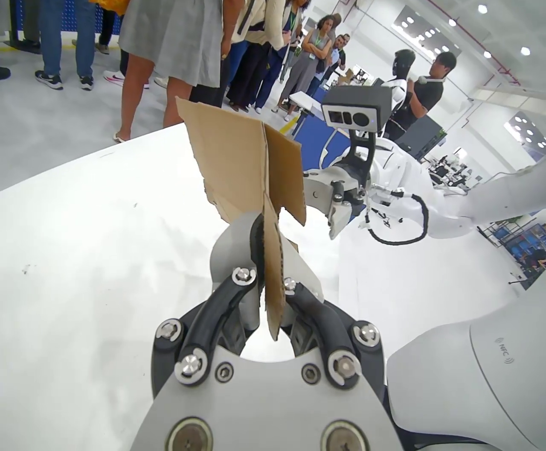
Taking 200 mm as the threshold, is the spot at (434, 389) beyond it from the camera? Reply YES or NO.
Answer:
YES.
In this photo, does the spot at (453, 310) lie less than 5000 mm from the point the shot was taken from? Reply YES or NO.
Answer:
YES.
From the camera's point of view, is the spot at (123, 130) or the spot at (75, 418) farther away?
Answer:
spot at (123, 130)
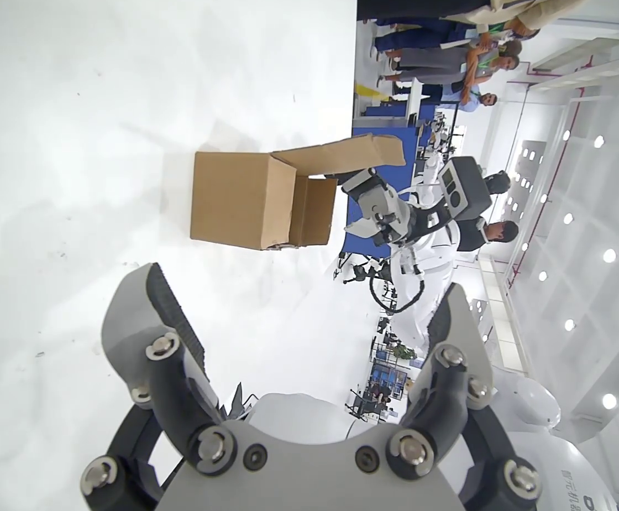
Taking 410 mm as the threshold, is the spot at (326, 246) beyond it from the camera? Reply YES or NO.
Answer:
YES.
In this photo, does the spot at (591, 311) lie less than 3500 mm from the point the shot was taken from? Reply YES or NO.
Answer:
NO.
From the camera's point of view, is the spot at (155, 383) or the spot at (541, 355) farther away?
Answer:
spot at (541, 355)
